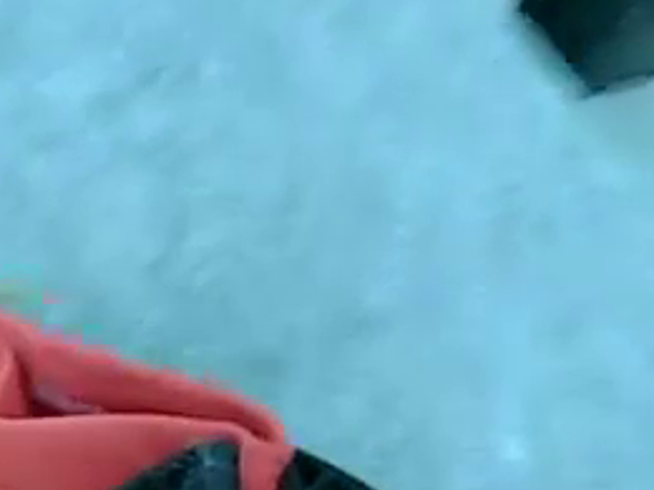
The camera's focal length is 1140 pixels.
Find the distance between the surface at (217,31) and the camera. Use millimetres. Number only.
282
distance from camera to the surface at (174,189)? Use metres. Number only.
0.266
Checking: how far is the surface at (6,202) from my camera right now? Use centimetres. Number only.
24.1
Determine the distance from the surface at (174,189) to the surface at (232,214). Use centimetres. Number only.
1.6
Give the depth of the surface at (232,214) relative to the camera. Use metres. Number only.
0.274
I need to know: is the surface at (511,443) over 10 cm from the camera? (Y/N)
Y
